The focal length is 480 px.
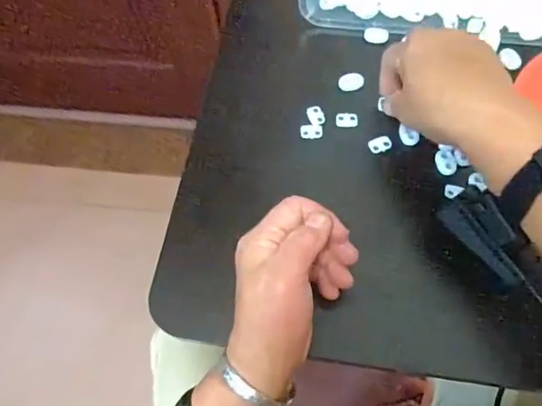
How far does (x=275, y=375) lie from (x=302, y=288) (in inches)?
2.09

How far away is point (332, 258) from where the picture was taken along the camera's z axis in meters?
0.333

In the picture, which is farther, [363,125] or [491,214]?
[363,125]

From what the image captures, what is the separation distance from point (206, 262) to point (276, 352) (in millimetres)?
139

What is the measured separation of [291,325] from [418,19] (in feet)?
1.069

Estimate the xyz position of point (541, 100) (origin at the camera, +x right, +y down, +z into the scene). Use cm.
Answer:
(23.2, -8.8, 40.5)

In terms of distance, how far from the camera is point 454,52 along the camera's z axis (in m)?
0.336

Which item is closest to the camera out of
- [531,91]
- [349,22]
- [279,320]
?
[279,320]

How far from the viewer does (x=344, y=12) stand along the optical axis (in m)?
0.464

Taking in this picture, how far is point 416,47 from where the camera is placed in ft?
1.132

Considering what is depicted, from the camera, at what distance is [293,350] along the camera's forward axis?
0.289 metres

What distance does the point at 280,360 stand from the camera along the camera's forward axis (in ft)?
0.930

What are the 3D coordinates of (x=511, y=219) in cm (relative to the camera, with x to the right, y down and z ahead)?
(15.3, 1.1, 30.0)

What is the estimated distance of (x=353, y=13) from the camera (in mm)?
463

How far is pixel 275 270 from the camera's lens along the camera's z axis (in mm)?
287

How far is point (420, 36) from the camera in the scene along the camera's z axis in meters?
0.346

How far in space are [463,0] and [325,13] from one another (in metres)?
0.133

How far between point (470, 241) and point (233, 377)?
0.178 metres

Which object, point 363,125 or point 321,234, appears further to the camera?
point 363,125

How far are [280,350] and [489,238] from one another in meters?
0.154

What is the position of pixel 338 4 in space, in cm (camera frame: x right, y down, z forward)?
(6.5, -19.2, 46.5)

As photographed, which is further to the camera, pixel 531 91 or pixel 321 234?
pixel 531 91

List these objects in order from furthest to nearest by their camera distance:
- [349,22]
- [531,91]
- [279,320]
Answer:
[349,22] > [531,91] > [279,320]
